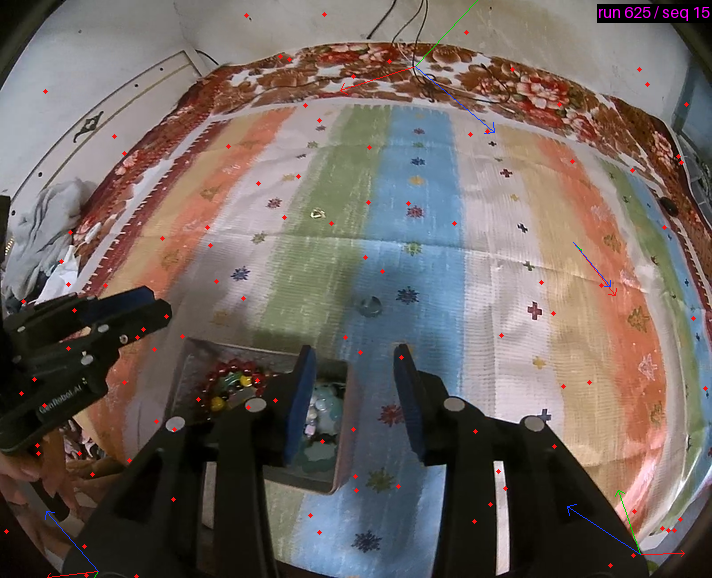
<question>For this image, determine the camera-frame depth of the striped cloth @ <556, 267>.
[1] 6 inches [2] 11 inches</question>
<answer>[2] 11 inches</answer>
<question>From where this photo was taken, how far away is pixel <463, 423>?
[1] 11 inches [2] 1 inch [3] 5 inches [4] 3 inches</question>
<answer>[4] 3 inches</answer>
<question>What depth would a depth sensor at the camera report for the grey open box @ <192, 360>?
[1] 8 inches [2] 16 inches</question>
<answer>[1] 8 inches</answer>
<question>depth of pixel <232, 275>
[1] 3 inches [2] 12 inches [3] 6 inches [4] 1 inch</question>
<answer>[2] 12 inches</answer>
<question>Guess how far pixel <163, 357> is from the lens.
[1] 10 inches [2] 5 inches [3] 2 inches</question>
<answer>[1] 10 inches</answer>
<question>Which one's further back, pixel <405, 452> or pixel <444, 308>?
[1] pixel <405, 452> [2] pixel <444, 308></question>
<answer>[2] pixel <444, 308></answer>
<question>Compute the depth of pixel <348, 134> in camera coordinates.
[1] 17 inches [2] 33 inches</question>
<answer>[1] 17 inches</answer>
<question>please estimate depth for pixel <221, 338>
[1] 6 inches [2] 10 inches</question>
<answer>[2] 10 inches</answer>
